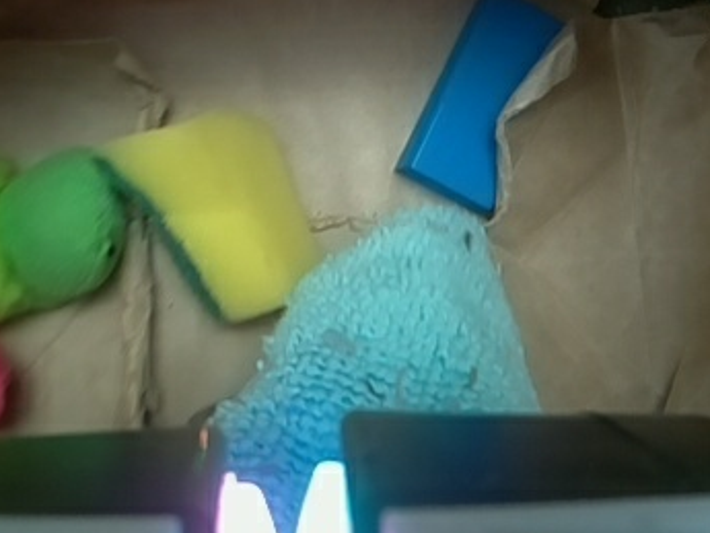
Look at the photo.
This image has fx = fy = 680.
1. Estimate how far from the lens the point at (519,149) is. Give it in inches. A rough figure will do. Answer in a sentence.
The point at (519,149) is at a depth of 9 inches.
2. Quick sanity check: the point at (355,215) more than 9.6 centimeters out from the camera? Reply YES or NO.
YES.
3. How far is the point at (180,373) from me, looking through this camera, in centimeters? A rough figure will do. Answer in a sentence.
The point at (180,373) sits 21 centimeters from the camera.
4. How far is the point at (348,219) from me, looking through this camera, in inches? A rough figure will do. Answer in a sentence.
The point at (348,219) has a depth from the camera of 9 inches.
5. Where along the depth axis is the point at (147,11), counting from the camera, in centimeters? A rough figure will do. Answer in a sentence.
Seen from the camera, the point at (147,11) lies at a depth of 21 centimeters.
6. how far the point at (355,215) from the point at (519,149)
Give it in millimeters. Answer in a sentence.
The Euclidean distance from the point at (355,215) to the point at (519,149) measures 59 millimeters.
